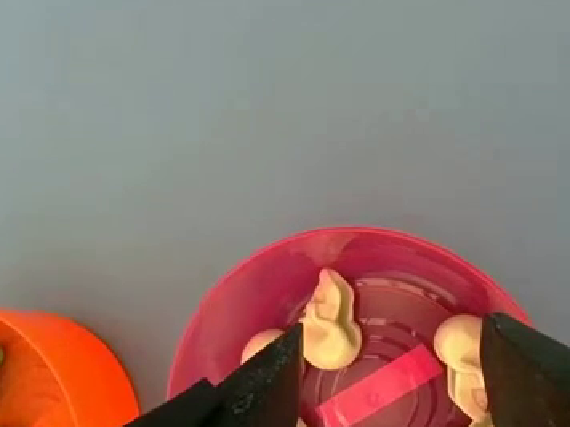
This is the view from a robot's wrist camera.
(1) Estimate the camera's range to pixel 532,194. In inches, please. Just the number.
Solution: 6.6
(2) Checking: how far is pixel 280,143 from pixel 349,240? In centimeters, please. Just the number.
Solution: 6.3
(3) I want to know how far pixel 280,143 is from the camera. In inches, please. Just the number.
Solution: 7.9
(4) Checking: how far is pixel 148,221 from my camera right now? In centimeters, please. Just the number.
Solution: 21.8
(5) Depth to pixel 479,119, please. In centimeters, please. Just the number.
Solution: 17.6
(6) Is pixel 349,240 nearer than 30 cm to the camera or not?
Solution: Yep.
